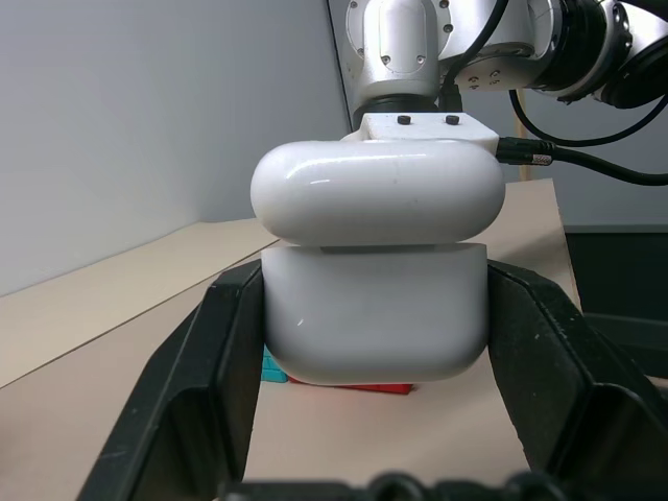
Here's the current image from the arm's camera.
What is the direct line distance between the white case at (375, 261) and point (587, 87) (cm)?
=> About 28.2 cm.
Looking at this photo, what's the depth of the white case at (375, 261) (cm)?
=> About 8.5 cm.
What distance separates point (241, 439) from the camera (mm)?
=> About 71 mm.
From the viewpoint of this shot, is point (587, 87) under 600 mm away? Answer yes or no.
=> Yes.
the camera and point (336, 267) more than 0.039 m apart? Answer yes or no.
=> Yes.
